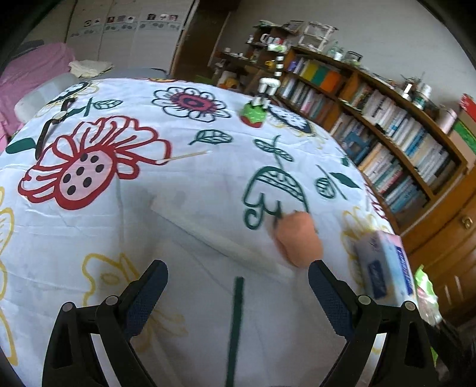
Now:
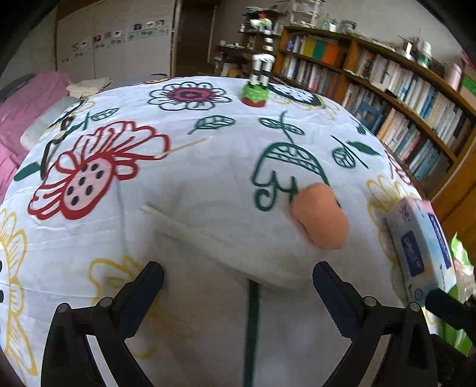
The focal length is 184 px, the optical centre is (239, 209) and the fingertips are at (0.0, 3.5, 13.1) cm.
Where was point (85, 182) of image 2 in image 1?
[83, 173]
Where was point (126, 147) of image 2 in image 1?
[128, 146]
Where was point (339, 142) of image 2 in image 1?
[322, 172]
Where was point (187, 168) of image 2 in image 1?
[185, 179]
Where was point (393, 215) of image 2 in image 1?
[363, 244]
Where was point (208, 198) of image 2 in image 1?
[202, 210]
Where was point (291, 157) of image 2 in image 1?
[279, 182]
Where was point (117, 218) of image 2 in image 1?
[115, 216]
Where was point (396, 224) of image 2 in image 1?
[365, 253]
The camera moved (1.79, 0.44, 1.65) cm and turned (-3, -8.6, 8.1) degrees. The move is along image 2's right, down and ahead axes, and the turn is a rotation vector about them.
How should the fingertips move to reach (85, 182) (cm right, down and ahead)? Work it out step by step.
Match in image 1: (83, 173)
Lens distortion: large, but it has little effect on this depth
Corrected for the turn = (83, 173) rotated by (3, 8.6, -8.1) degrees = (121, 186)
Parallax in x = 121 - 85 = 36 px
Pixels from centre = 121 - 239 = -118 px
Depth = (focal length * move right - pixels from centre * move ahead) / parallax = (184 * 1.79 - (-118) * 1.65) / 36 = (329.36 - (-194.7)) / 36 = 524.06 / 36 = 14.6 cm
Right of the camera: about -16.7 cm
Down from the camera: about -3.0 cm
Offset = (right, down, depth) - fingertips = (-16.7, -3.0, 14.6) - (0.0, 3.5, 13.1) = (-16.7, -6.5, 1.5) cm
If I closed now, would that point be between the fingertips? no
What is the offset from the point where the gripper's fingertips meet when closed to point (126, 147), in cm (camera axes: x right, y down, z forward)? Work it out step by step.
Match in image 1: (128, 146)
Lens distortion: large, but it has little effect on this depth
Corrected for the turn = (128, 146) rotated by (3, 8.6, -8.1) degrees = (154, 154)
Parallax in x = 154 - 126 = 28 px
Pixels from centre = 154 - 239 = -85 px
Depth = (focal length * move right - pixels from centre * move ahead) / parallax = (184 * 1.79 - (-85) * 1.65) / 28 = (329.36 - (-140.25)) / 28 = 469.61 / 28 = 16.8 cm
Right of the camera: about -12.6 cm
Down from the camera: about -6.9 cm
Offset = (right, down, depth) - fingertips = (-12.6, -6.9, 16.8) - (0.0, 3.5, 13.1) = (-12.6, -10.4, 3.7) cm
If I closed now, would that point be between the fingertips? no
